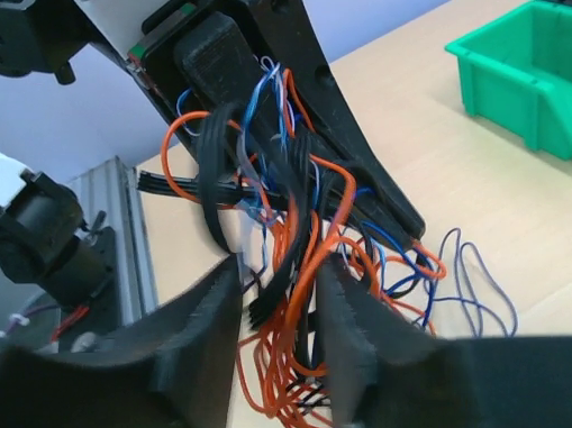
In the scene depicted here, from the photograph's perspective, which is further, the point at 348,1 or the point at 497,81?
the point at 348,1

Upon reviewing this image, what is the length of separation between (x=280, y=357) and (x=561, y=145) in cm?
37.3

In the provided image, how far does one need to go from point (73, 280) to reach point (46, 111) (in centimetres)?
33.2

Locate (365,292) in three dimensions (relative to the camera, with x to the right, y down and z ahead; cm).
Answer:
(1.9, 1.8, 10.3)

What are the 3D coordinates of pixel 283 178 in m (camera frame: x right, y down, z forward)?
(-0.001, -0.012, 0.144)

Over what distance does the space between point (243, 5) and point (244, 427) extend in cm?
30.0

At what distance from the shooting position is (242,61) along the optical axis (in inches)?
6.13

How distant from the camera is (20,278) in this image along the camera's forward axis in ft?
1.426

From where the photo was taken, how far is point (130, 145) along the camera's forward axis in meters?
0.740

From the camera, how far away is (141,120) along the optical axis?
2.370ft

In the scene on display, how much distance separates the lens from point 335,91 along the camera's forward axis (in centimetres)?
18.1

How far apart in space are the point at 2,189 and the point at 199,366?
40.3 centimetres

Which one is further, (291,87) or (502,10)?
(502,10)

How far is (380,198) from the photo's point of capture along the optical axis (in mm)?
195

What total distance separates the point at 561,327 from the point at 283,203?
263 millimetres

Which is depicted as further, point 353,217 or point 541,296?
point 541,296

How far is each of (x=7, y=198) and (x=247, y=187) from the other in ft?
1.126

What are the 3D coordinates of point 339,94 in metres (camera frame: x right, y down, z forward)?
(0.022, -0.049, 0.183)

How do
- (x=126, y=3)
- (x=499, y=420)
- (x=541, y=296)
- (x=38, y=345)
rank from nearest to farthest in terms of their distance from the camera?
(x=499, y=420), (x=126, y=3), (x=541, y=296), (x=38, y=345)

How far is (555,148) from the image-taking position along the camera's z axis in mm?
397

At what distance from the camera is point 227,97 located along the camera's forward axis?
0.157 m

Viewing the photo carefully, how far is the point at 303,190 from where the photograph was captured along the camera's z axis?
144 millimetres

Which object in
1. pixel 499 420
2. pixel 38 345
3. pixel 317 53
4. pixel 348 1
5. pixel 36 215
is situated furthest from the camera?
pixel 348 1
